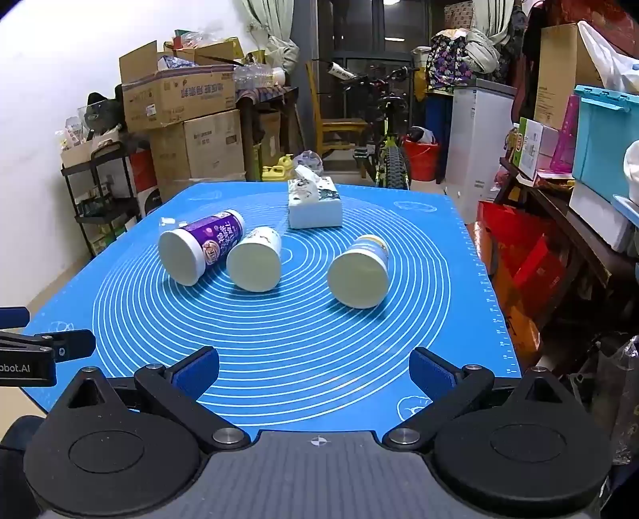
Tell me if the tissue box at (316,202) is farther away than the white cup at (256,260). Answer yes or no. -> Yes
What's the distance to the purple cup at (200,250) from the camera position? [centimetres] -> Its depth is about 35.9cm.
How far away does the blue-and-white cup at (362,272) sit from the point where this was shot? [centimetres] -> I'd say 32.4cm.
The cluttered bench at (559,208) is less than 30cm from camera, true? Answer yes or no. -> No
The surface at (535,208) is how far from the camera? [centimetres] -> About 98.8cm.
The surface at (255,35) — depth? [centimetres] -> Roughly 160.5cm from the viewpoint.
